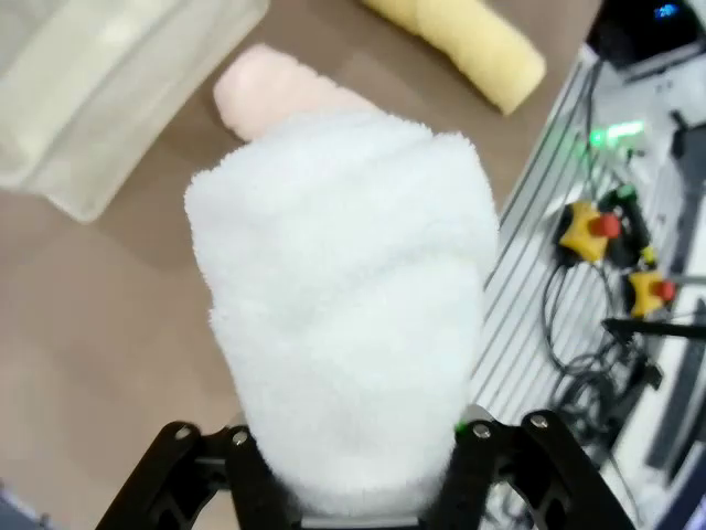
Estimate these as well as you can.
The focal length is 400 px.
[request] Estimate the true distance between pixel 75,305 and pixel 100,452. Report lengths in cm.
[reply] 14.5 centimetres
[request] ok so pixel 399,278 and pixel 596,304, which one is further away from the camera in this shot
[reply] Pixel 596,304
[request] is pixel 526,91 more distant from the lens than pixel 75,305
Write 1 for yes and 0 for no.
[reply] 1
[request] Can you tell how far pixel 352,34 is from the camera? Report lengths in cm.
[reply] 36.6 centimetres
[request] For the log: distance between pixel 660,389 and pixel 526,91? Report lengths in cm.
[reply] 73.3 centimetres
